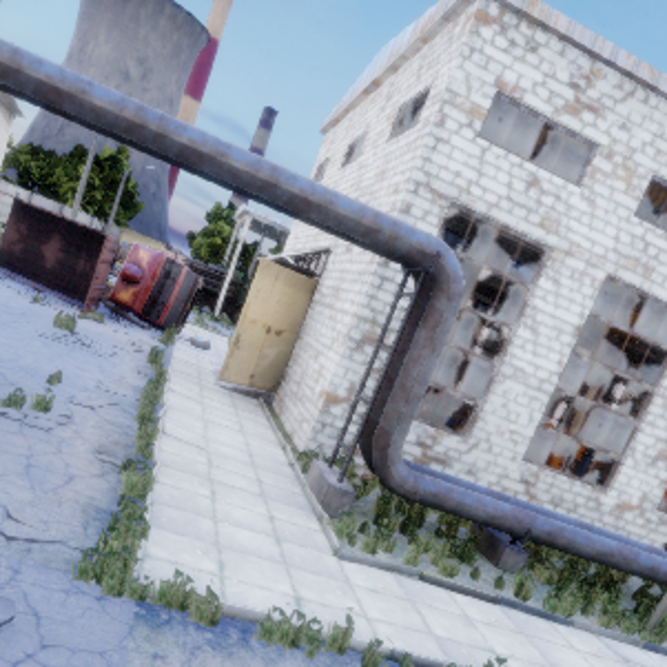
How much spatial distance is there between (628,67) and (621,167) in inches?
83.1

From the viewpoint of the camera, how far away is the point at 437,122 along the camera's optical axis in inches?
677

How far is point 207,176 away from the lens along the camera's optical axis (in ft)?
42.9

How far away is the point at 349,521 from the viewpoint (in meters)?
12.3

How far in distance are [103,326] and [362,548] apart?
706 inches

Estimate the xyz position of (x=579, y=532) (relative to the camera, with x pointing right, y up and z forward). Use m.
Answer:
(5.07, -4.12, 14.11)

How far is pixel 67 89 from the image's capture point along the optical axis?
11.5 meters

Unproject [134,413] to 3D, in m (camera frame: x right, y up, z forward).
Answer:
(-4.26, -1.76, 15.08)

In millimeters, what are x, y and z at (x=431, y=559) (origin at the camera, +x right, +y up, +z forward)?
(1770, -4091, 12283)

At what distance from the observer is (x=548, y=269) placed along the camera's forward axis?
18.1 metres

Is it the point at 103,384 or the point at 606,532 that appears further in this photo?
the point at 103,384

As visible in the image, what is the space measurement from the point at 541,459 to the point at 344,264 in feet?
29.9

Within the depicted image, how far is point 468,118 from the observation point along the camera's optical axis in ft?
56.9

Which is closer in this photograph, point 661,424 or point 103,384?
point 103,384

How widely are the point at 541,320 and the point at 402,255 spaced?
673cm

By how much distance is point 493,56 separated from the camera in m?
17.3

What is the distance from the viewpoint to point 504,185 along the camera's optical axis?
17.6 meters

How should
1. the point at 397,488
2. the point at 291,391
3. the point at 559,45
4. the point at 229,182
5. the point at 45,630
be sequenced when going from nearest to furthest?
the point at 45,630 → the point at 229,182 → the point at 397,488 → the point at 559,45 → the point at 291,391

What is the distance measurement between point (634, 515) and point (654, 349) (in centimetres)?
2253

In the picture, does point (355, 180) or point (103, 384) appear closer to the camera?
point (103, 384)

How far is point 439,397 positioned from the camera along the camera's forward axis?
3266 centimetres

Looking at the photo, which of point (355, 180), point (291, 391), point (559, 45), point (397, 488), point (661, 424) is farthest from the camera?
point (355, 180)

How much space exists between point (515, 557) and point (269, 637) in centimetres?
810
